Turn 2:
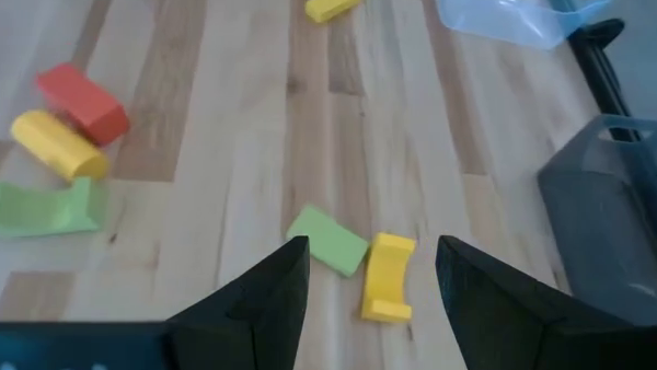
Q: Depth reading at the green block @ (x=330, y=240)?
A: 28 cm
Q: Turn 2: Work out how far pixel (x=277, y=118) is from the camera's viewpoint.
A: 34 cm
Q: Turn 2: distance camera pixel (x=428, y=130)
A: 37 cm
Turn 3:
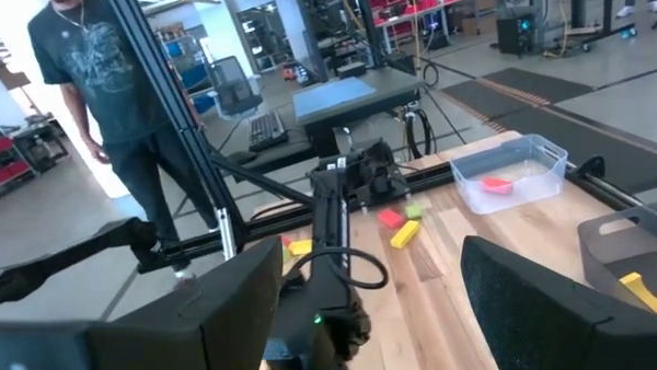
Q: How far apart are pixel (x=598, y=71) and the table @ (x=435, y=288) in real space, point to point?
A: 432 cm
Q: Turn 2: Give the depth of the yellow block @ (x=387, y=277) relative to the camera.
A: 27 cm
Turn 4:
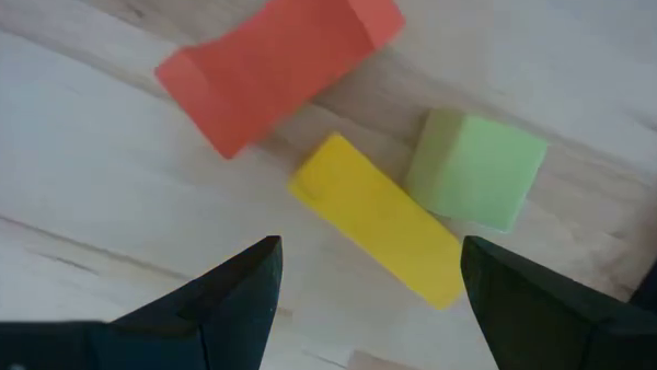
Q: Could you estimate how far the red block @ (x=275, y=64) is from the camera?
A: 10 cm
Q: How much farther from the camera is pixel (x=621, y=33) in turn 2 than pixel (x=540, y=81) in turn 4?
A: 40 cm
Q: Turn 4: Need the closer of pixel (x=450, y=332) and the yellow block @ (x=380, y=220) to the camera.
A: The yellow block @ (x=380, y=220)
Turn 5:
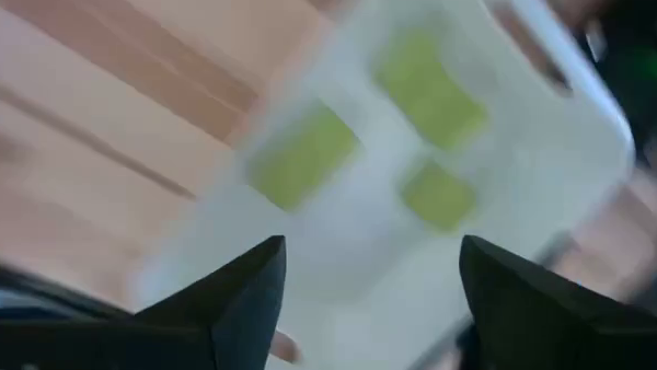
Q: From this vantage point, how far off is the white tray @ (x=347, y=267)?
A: 25 cm
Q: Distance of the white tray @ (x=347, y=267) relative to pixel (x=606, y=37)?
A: 21 cm
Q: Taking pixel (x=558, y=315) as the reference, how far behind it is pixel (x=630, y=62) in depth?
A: 15 cm
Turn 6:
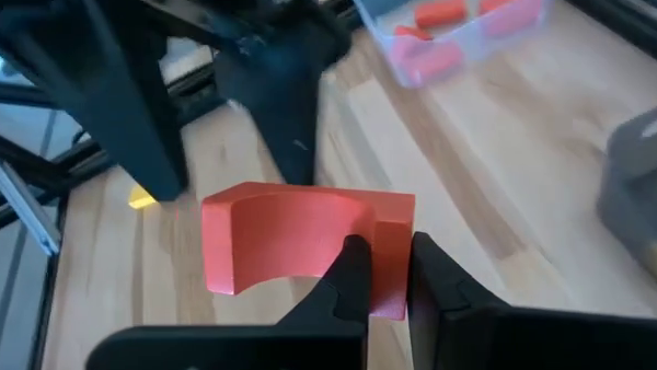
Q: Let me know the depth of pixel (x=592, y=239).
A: 27 cm
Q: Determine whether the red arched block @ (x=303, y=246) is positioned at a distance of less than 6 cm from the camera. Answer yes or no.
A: No
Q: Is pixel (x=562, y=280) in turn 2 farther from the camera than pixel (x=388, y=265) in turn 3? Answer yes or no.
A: No
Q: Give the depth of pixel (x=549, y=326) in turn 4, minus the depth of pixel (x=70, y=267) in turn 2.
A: -18 cm
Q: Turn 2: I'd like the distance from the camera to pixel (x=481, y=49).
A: 46 cm
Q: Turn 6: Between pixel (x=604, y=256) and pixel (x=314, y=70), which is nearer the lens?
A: Pixel (x=314, y=70)
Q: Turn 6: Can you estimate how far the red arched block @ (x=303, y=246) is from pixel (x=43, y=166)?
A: 60 cm
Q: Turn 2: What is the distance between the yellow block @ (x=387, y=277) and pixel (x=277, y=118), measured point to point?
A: 18 cm
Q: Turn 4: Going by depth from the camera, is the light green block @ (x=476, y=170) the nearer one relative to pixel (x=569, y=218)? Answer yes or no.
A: Yes
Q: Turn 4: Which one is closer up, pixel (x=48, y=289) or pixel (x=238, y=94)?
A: Pixel (x=238, y=94)
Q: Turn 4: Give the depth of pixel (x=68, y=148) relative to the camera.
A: 12 cm
